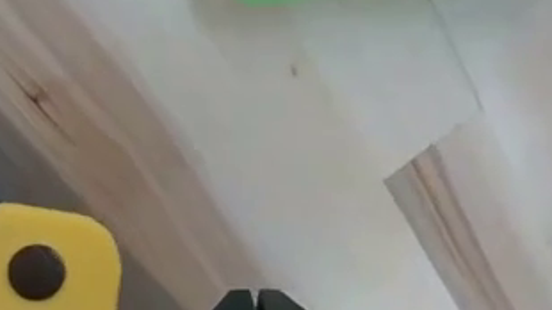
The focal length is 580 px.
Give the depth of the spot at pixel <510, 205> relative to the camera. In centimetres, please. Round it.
23 cm

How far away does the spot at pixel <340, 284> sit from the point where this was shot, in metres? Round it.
0.21 m

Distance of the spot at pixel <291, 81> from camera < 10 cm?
No

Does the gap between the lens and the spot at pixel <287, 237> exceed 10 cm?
Yes

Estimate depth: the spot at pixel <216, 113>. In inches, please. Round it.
7 in

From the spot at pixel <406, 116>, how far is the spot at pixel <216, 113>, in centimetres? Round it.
7 cm

